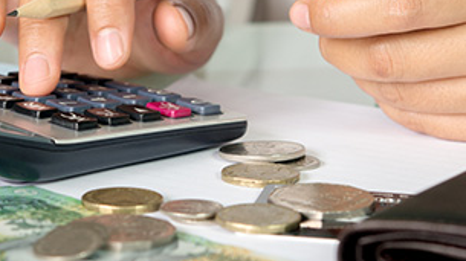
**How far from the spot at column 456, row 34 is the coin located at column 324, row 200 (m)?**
0.127 m

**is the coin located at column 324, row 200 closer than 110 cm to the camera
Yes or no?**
Yes

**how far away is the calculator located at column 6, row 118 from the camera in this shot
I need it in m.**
0.497 m

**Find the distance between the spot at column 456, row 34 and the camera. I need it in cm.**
54.5 cm

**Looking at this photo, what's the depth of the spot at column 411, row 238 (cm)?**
37.4 cm

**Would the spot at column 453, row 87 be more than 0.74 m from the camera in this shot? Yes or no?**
No

